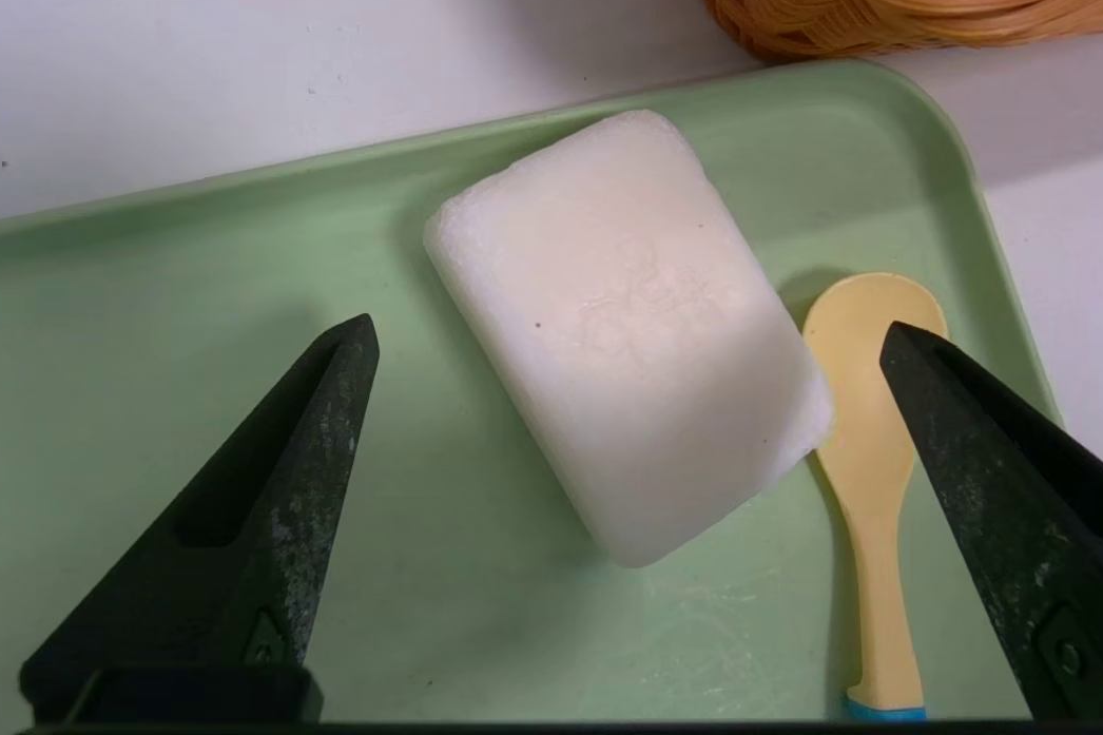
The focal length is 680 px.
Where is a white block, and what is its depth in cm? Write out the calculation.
Location: (597, 264)
Endpoints: (532, 155), (737, 505)
Size in pixels = sqrt((737 - 532)**2 + (505 - 155)**2) = 406 px
True size ~ 8.4 cm
Distance from the camera = focal length * true size / size in pixels = 680 * 8.4 / 406 = 14.1 cm
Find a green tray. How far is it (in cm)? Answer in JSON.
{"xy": [109, 320], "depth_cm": 14.4}
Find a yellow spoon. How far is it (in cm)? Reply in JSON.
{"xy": [868, 453], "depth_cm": 16.9}
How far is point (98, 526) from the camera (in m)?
0.14
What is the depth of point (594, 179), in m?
0.14
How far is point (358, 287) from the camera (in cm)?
15.5
